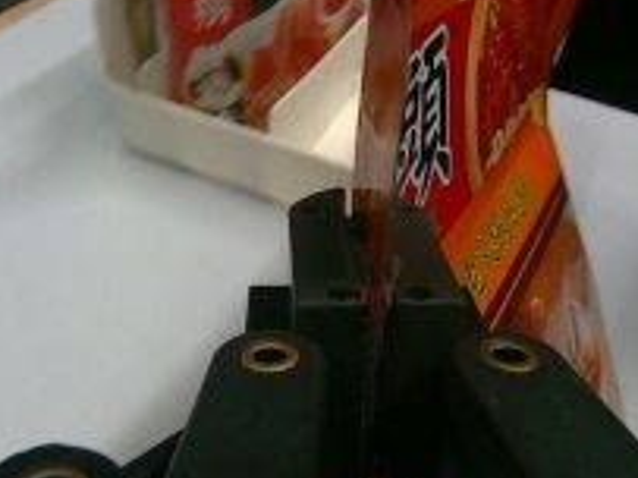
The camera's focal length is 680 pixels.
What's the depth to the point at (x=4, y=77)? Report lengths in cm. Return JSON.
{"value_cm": 45.3}

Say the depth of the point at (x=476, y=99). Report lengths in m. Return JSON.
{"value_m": 0.140}

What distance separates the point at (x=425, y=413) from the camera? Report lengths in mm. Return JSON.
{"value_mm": 82}

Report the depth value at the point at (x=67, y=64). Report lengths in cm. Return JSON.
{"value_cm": 46.9}

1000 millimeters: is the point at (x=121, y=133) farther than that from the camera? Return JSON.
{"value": false}

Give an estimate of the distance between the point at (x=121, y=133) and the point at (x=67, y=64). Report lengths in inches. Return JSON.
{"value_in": 3.7}

